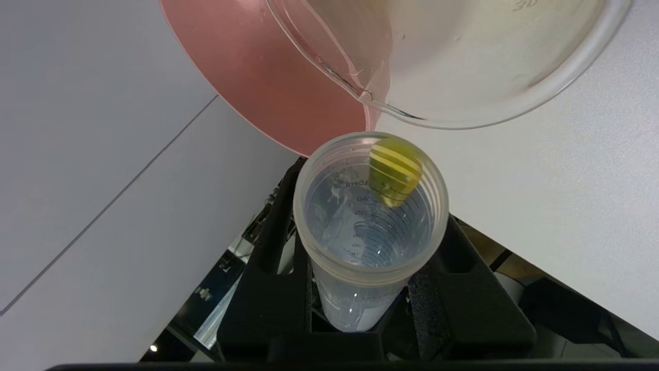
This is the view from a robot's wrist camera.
Prompt: Guess how far point (535, 284) is from the lens. Answer in centimeters.
Response: Estimated at 206.3 centimetres.

Prompt: Relative to the camera, is point (495, 40) farther off than point (598, 214)? Return a boolean.
Response: false

Prompt: Report the depth value at point (74, 214). Answer in centimeters.
Response: Estimated at 31.0 centimetres.

Prompt: Tell me: point (202, 90) or point (554, 308), which is nearer the camera?
Response: Closer: point (202, 90)

